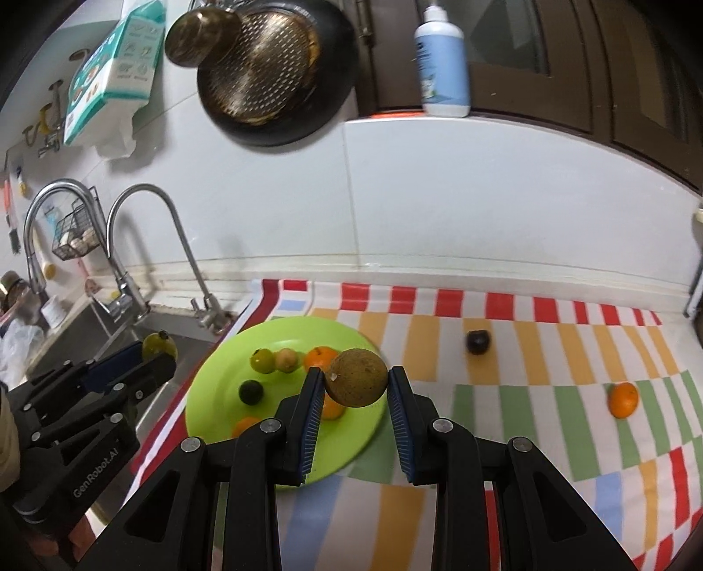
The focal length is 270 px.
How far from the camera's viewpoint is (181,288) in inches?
19.48

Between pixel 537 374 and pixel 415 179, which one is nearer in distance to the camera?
pixel 537 374

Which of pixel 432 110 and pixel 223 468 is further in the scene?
pixel 432 110

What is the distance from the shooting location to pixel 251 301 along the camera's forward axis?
0.430m

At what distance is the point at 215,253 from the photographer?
1.456 ft

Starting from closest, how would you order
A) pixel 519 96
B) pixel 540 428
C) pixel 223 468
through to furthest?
pixel 223 468 → pixel 540 428 → pixel 519 96

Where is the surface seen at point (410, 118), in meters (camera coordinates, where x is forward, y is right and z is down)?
(0.256, 0.063, -0.213)

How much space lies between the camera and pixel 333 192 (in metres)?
0.335

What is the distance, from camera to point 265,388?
0.278 m

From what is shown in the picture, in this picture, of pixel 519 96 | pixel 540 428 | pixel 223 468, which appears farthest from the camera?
pixel 519 96

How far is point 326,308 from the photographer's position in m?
0.394

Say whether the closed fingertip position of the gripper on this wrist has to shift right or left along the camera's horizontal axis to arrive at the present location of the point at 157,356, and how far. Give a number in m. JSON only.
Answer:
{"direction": "left", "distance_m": 0.123}

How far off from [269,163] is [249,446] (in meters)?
0.358

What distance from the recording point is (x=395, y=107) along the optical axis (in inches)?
11.91

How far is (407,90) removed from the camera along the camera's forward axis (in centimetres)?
28.2

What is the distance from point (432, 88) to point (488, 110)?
101 millimetres

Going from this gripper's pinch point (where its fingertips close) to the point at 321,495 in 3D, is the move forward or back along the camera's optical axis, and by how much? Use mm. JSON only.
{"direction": "forward", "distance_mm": 54}

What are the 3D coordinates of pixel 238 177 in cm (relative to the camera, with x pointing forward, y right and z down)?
(34.4, -17.4, -18.5)

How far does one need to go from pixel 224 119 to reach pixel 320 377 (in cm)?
33.9

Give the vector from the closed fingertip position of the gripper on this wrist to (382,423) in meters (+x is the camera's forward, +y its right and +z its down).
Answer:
(0.108, 0.024, 0.078)

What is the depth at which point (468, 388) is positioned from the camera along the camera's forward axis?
255mm

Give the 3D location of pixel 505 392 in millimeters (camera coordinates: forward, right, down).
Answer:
(241, 157, 95)

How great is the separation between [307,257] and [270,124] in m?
0.206

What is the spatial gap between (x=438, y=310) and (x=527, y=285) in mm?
140

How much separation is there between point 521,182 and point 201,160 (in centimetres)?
46.0

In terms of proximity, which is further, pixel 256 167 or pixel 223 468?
pixel 256 167

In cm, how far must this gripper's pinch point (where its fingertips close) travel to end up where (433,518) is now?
14.9
